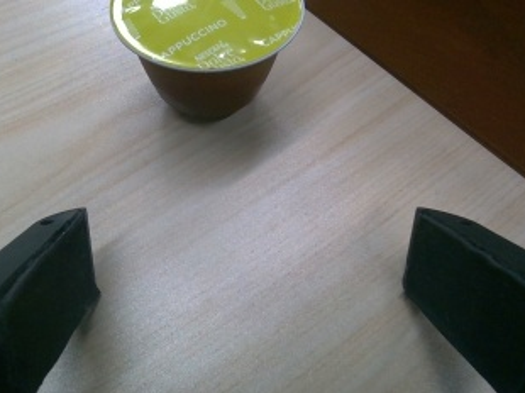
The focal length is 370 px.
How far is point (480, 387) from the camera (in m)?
0.091
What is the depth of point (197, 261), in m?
0.106
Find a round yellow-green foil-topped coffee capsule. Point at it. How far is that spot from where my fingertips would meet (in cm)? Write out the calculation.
Where the fingertips would meet: at (243, 227), depth ≈ 11.4 cm
Round yellow-green foil-topped coffee capsule: at (188, 34), depth ≈ 9.6 cm
Ahead = object depth − fingertip depth = 9.6 − 11.4 = -1.8 cm
Right of the fingertips ≈ -1.6 cm
Down from the fingertips ≈ -5.2 cm
Straight-line distance = √(ahead² + right² + down²) = √((-1.8)² + (-1.6)² + (-5.2)²) = 5.7 cm
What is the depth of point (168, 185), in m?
0.118
